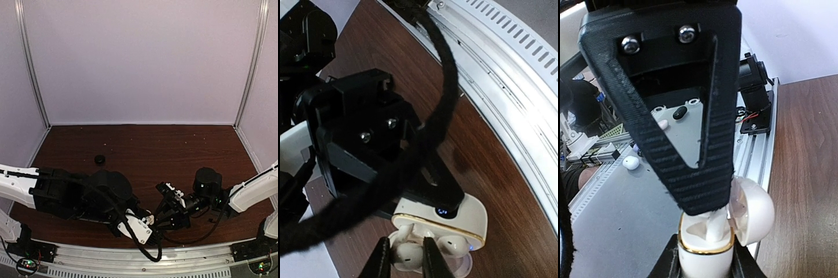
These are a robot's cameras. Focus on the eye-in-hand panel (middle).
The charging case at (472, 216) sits 1.5 in from the gripper's fingertips.
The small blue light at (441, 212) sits 1.0 in from the gripper's fingertips.
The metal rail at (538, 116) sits 8.0 in from the gripper's fingertips.
